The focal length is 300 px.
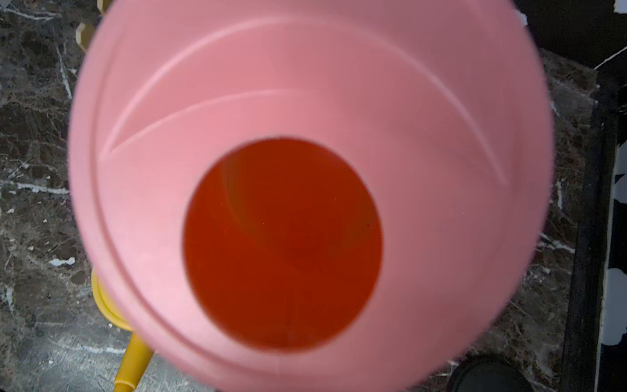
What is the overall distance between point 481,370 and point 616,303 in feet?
0.897

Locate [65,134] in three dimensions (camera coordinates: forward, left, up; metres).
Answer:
(0.374, 0.340, 0.079)

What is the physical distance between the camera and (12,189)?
350mm

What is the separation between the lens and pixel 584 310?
0.489m

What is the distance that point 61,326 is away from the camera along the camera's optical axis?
1.102 ft

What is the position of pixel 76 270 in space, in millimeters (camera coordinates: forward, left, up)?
(349, 295, -87)

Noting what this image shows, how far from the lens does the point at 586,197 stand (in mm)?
514

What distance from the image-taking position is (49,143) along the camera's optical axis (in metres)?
0.368

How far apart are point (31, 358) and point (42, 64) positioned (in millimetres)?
364

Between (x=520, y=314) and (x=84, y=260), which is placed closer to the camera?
(x=84, y=260)

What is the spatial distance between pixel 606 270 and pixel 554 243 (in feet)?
0.451

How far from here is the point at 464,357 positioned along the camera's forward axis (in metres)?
0.417

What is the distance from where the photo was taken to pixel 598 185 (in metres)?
0.535

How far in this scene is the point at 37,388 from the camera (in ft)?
1.053

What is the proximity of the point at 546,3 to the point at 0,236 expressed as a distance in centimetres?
82.2

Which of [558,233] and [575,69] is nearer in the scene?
[558,233]

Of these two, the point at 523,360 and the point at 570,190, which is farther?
the point at 570,190
